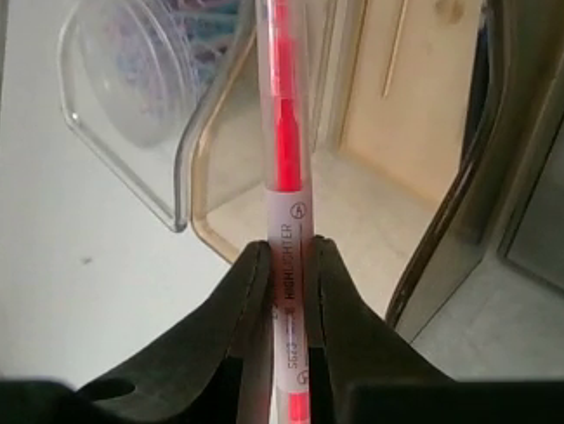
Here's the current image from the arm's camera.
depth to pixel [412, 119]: 22.4 cm
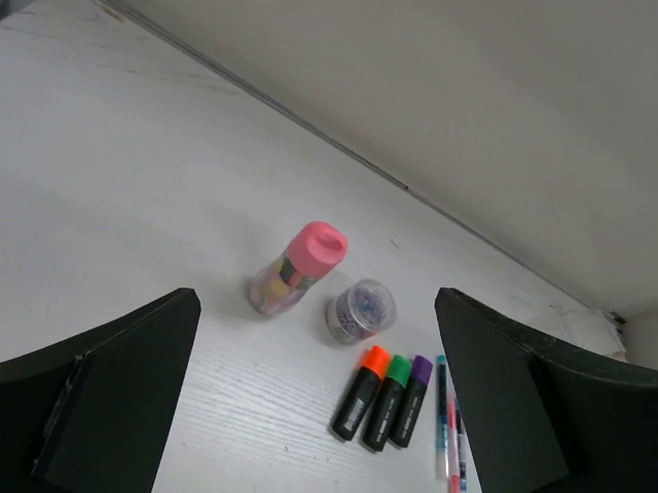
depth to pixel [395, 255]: 56.1 cm
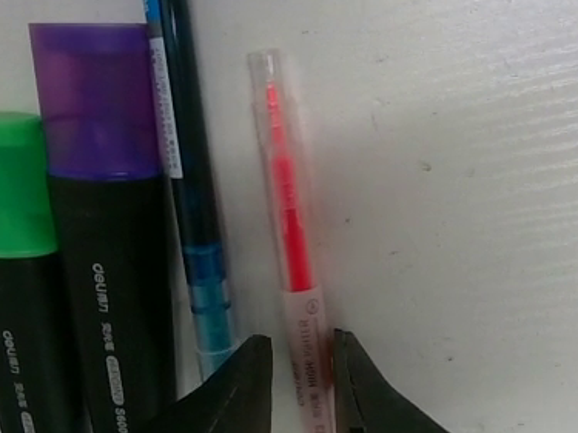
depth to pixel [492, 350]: 13.8 cm
